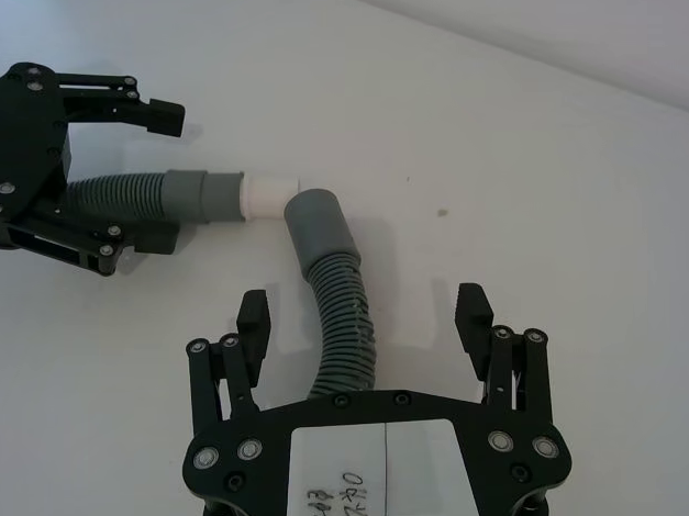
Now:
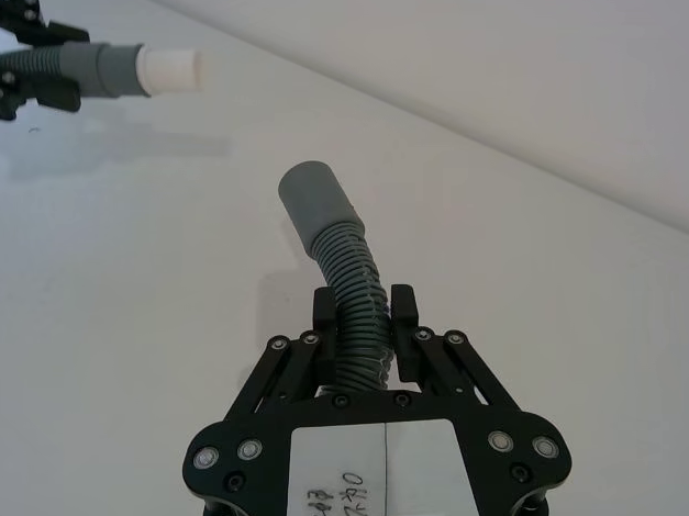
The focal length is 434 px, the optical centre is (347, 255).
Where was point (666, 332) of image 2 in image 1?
out of view
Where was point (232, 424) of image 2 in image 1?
on the gripper
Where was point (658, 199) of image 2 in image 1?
out of view
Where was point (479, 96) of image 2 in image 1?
[606, 24]
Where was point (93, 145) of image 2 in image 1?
hidden
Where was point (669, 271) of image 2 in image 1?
out of view
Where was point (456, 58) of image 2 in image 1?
out of view
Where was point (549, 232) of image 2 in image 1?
out of view
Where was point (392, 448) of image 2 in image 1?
on the gripper
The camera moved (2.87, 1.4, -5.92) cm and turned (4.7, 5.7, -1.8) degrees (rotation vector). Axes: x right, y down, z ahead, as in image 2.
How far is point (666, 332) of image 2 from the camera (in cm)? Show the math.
Same point in image 1: out of view, so can't triangulate
Depth ≈ 25.7 cm
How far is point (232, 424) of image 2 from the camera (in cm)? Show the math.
Same point in image 1: it moves with the camera, so can't triangulate
Depth ≈ 11.2 cm
